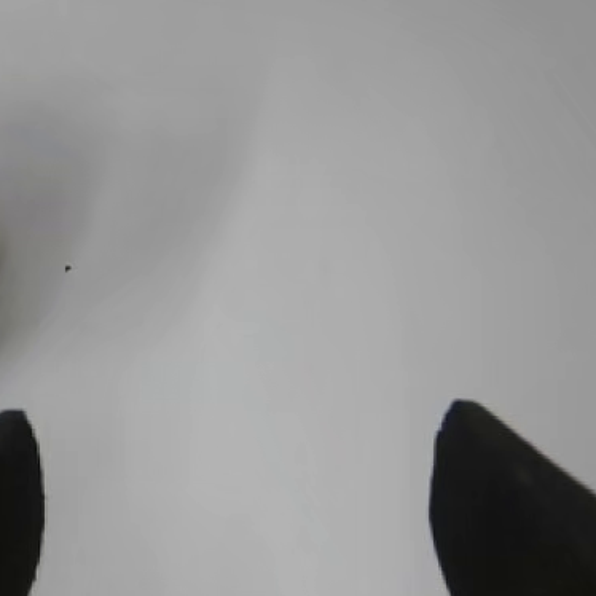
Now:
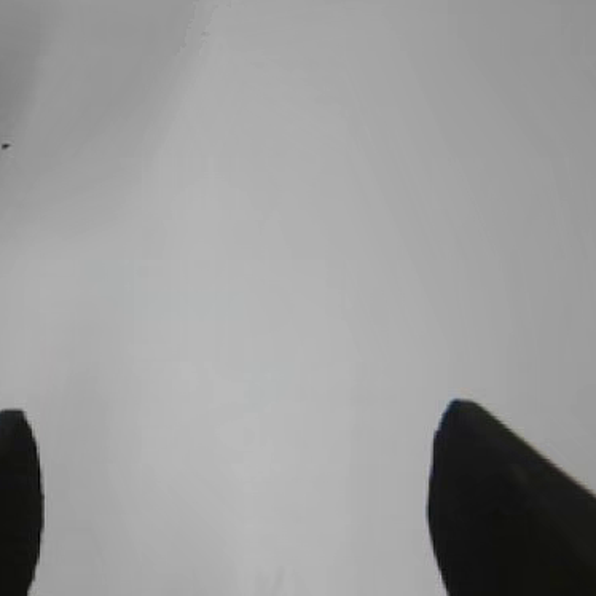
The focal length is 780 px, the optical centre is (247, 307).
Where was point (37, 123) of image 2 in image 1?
[95, 244]
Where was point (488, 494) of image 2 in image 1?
on the gripper
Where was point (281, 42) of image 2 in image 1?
[322, 162]
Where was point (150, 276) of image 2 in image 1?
[199, 390]
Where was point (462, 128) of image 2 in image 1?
[499, 241]
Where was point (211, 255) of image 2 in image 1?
[257, 369]
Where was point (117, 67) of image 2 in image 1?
[169, 189]
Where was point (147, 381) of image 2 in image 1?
[196, 495]
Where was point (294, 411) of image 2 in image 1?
[338, 526]
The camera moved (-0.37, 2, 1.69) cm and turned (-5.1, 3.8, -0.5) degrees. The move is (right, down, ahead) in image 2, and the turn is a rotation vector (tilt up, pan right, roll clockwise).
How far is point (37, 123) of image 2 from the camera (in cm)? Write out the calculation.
Same point in image 1: (95, 244)
Lens distortion: small
With the camera's turn undone = (95, 244) rotated by (5.1, -3.8, 0.5) degrees = (39, 170)
Disparity in y = 170 - 123 = 47 px
Pixels from centre = 170 - 307 = -137 px
Depth = (focal length * move down - pixels from centre * move ahead) / disparity = (780 * 2 - (-137) * 1.69) / 47 = (1560 - (-231.53)) / 47 = 1791.53 / 47 = 38.1 cm
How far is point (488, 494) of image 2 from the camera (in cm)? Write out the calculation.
Same point in image 1: it moves with the camera, so can't triangulate
Depth: about 9.8 cm
